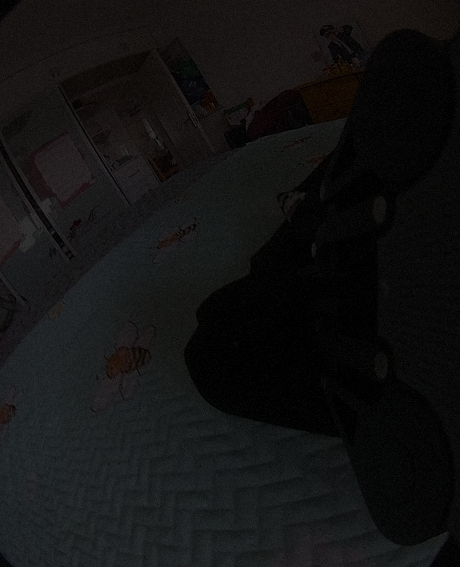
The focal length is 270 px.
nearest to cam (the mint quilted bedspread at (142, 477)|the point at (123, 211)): The mint quilted bedspread at (142, 477)
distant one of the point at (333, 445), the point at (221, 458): The point at (221, 458)
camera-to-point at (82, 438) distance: 22.5cm
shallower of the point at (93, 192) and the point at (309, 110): The point at (309, 110)
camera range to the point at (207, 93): 230.3cm
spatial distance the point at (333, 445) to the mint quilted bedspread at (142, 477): 15.3cm
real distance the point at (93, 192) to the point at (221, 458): 250.9cm
